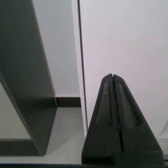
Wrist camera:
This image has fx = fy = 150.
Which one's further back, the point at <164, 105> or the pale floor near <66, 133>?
pale floor near <66, 133>
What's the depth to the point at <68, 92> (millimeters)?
864
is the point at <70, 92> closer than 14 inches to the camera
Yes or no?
No.
